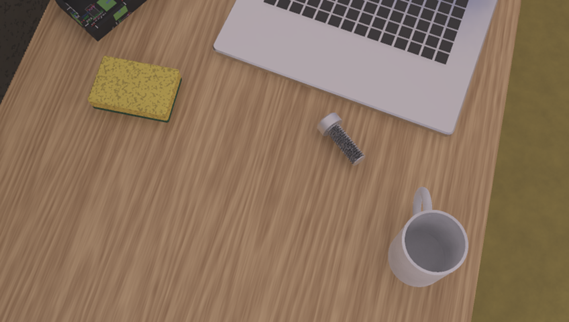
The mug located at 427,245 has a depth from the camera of 27.5 in.
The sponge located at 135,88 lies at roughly 29.5 in from the camera.
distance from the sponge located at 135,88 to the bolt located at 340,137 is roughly 10.7 in
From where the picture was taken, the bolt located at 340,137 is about 28.5 in away.
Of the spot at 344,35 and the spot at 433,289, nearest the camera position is the spot at 433,289.
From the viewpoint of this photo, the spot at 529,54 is 69.5 in away.
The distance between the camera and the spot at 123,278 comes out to 27.3 in.
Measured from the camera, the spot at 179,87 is 30.6 in away.
